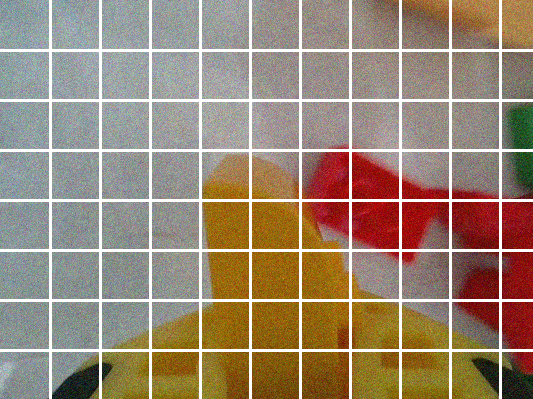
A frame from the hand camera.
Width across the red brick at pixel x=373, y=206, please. The red brick at pixel x=373, y=206: about 3.0 centimeters.
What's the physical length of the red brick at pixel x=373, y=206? Approximately 5.1 centimeters.
